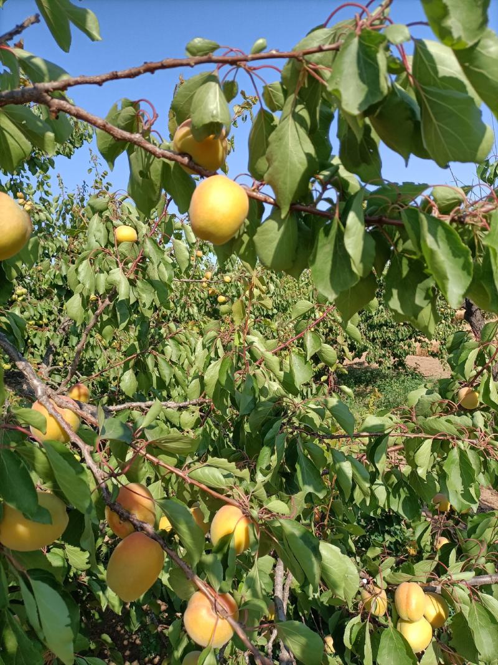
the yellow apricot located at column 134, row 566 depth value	19.4 in
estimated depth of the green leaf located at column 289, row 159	17.1 in
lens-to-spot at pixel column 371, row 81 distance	14.6 in
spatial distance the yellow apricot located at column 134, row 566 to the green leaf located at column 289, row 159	13.4 in
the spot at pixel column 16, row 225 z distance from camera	18.5 in
